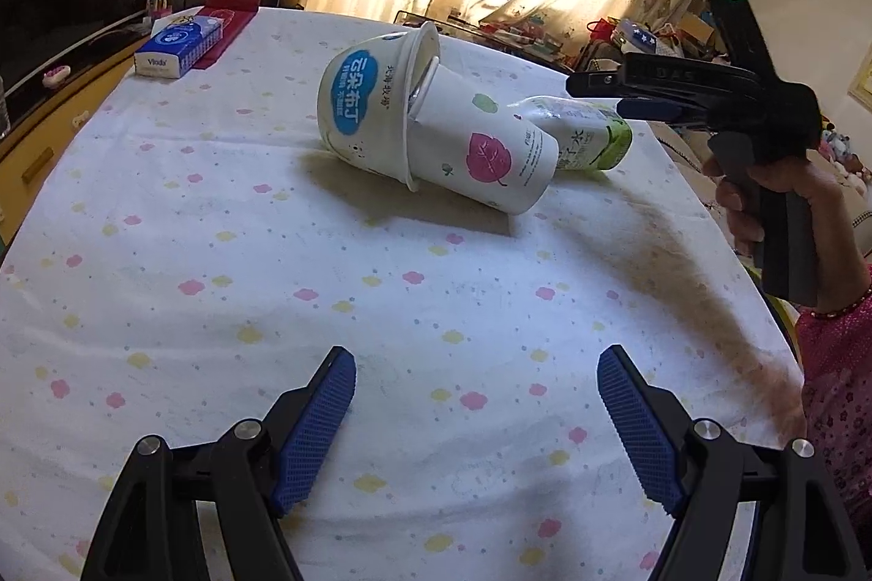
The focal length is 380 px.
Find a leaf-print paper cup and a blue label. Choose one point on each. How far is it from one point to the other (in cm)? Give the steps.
Leaf-print paper cup: at (482, 148), depth: about 17.8 cm
Blue label: at (360, 99), depth: about 16.0 cm
Offset in the image plane: about 6.1 cm
Depth offset = 17.8 - 16.0 = 1.8 cm
Total distance = sqrt(offset in the image plane^2 + depth offset^2) = sqrt(6.1^2 + 1.8^2) = 6.4 cm
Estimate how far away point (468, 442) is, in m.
0.127
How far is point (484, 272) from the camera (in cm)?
18.9
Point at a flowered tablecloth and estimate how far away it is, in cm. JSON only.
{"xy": [231, 252], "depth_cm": 13.9}
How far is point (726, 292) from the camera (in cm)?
28.5
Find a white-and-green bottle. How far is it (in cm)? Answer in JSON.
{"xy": [592, 137], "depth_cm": 28.2}
